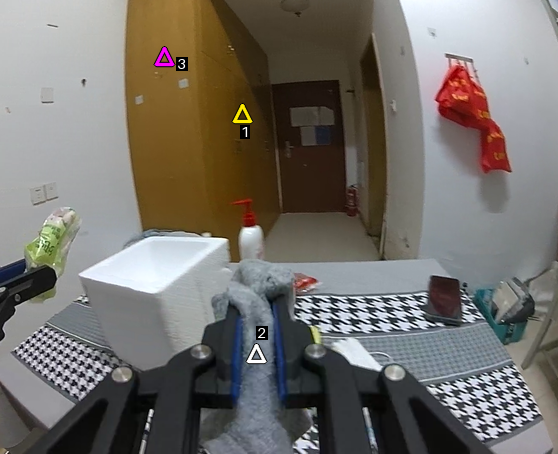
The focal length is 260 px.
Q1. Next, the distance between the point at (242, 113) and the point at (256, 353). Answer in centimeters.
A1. approx. 250 cm

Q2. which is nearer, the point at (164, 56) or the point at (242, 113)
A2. the point at (164, 56)

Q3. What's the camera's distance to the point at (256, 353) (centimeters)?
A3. approx. 9 cm

